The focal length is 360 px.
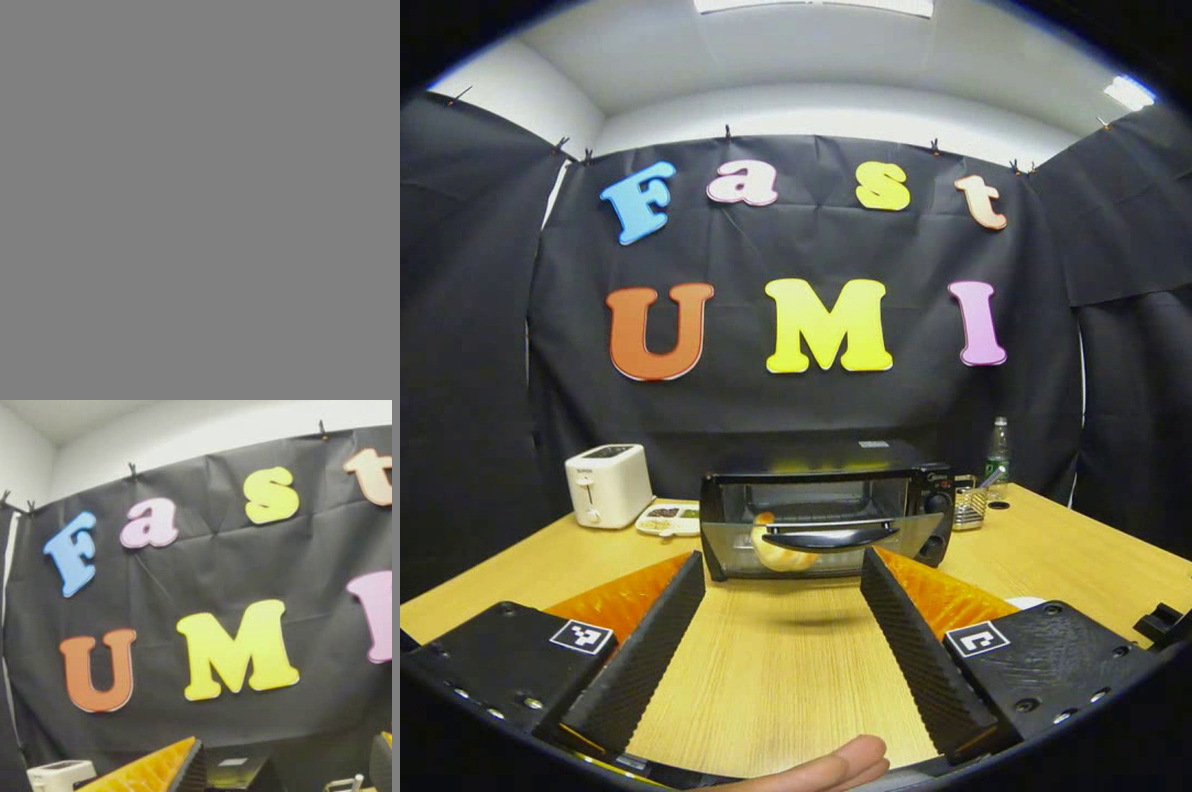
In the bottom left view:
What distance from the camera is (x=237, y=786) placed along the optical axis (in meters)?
0.447

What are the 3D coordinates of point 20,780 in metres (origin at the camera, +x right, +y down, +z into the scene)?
(-0.742, 0.772, 1.046)

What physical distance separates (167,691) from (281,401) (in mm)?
2117

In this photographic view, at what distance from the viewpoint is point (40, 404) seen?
2.260 m

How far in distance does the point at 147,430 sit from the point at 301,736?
2.430 meters

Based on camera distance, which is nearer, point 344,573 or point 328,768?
point 328,768

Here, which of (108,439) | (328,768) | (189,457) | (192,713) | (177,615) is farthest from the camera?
(108,439)

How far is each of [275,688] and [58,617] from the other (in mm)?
913

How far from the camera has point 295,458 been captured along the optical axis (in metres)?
1.295

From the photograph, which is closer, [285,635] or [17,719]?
[285,635]

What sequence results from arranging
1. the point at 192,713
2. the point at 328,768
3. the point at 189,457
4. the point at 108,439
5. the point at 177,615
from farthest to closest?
the point at 108,439 > the point at 189,457 > the point at 177,615 > the point at 192,713 > the point at 328,768

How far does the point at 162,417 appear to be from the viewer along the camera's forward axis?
2348mm

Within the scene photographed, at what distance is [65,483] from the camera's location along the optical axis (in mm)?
2443

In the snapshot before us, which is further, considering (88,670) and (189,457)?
(189,457)

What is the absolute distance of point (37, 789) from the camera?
758 mm

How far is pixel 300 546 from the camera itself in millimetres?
1147

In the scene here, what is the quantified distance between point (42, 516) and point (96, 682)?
957 mm

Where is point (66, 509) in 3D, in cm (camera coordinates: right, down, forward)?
(-63.6, -45.6, 155.0)

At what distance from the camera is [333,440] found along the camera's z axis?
1282 millimetres

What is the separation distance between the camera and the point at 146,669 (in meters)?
1.140

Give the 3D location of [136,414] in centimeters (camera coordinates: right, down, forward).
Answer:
(-58.5, -166.5, 251.0)

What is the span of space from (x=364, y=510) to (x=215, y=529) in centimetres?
54.6

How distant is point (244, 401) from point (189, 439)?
1.727ft
